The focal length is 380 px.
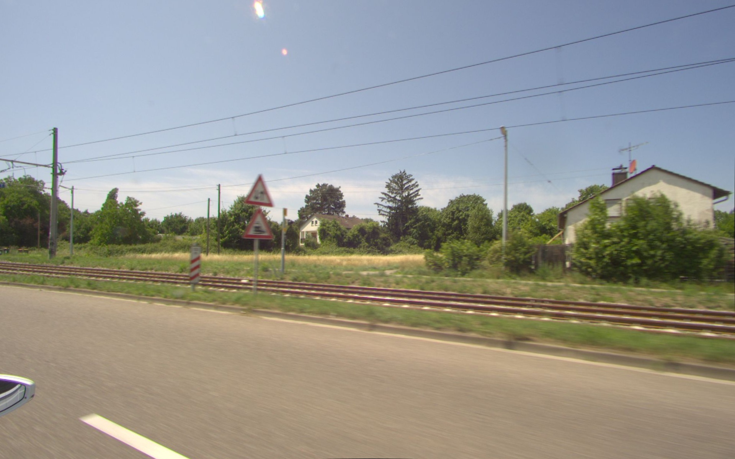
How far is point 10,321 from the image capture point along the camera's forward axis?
7092 mm

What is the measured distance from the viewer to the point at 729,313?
1109 centimetres

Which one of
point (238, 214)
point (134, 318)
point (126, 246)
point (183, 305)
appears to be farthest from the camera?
point (238, 214)

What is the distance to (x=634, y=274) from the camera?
59.1ft

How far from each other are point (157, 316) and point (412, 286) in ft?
33.3

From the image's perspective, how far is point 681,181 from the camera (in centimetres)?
2425

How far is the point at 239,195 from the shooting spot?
66.4 meters

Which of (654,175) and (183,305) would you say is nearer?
(183,305)

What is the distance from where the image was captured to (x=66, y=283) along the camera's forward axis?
12183mm

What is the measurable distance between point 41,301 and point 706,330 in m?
15.8

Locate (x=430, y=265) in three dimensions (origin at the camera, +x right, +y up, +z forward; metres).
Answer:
(3.76, -1.65, 22.62)

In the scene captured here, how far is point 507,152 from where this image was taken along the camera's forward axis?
21189 millimetres

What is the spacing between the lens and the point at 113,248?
47.6 m

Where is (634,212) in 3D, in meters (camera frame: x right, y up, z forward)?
(12.85, 1.13, 18.11)

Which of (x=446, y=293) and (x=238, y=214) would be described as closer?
(x=446, y=293)

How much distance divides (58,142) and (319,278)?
2818 centimetres

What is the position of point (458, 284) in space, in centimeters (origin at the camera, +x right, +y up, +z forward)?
(364, -187, 1516)

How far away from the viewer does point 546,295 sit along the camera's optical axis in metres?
13.5

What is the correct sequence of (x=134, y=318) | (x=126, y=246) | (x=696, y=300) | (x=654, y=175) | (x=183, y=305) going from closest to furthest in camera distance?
(x=134, y=318)
(x=183, y=305)
(x=696, y=300)
(x=654, y=175)
(x=126, y=246)

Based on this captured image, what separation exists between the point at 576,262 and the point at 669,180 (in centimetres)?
1102

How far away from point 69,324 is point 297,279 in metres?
11.6

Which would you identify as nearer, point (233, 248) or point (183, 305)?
point (183, 305)

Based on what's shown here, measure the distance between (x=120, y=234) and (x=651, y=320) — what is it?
6178 cm
